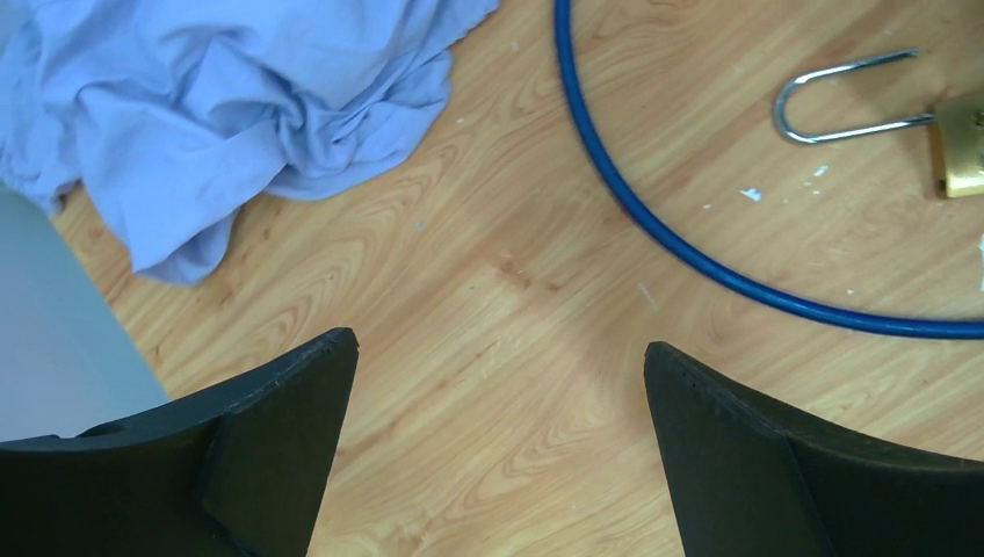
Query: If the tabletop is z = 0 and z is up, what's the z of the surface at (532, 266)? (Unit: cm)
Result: 0.0 cm
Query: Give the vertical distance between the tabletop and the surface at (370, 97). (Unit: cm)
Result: 2.7 cm
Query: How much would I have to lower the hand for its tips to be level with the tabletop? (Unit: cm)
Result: 21.5 cm
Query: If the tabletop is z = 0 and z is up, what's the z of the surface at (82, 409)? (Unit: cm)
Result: 4.7 cm
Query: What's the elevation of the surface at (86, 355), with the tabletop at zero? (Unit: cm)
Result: 2.1 cm
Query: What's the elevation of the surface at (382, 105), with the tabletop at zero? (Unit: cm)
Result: 2.1 cm
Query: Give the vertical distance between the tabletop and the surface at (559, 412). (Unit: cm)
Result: 0.0 cm
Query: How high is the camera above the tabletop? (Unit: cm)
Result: 35.8 cm
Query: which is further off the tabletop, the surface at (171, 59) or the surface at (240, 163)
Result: the surface at (171, 59)
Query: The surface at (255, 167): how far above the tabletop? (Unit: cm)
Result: 7.0 cm
